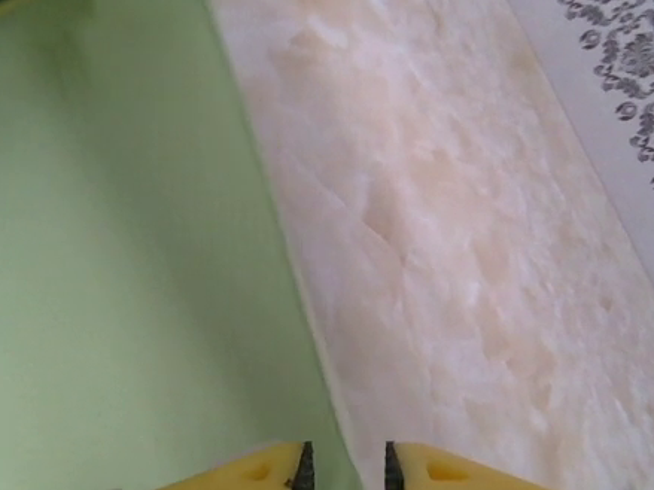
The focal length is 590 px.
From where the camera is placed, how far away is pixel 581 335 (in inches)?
14.54

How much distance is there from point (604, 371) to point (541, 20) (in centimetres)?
26.6

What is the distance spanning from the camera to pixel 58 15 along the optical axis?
0.548 ft

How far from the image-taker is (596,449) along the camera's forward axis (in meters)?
0.340

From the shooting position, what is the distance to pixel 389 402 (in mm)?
256

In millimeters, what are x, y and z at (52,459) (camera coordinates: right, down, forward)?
(-71, 55, 153)

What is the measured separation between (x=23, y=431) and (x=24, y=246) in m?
0.049

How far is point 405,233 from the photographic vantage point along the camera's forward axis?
0.978 feet

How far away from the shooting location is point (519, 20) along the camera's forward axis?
1.491ft

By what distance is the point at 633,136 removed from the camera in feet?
1.411

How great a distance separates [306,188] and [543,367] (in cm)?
17.9

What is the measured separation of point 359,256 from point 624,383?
23.4 centimetres

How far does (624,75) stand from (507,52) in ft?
0.286

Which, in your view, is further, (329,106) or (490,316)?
(490,316)

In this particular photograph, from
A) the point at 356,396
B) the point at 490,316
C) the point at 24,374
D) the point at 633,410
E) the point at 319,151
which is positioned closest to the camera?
the point at 24,374

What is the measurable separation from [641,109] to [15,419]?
435 mm

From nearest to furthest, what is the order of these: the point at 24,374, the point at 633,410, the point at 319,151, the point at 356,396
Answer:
1. the point at 24,374
2. the point at 356,396
3. the point at 319,151
4. the point at 633,410

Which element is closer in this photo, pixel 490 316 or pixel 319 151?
pixel 319 151

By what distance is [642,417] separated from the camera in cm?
38.6

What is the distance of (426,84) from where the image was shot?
351 mm

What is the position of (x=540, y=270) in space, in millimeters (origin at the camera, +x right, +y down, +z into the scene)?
(134, 16, 364)

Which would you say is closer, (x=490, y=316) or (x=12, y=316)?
(x=12, y=316)

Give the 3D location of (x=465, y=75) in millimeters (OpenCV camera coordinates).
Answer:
(91, -111, 381)
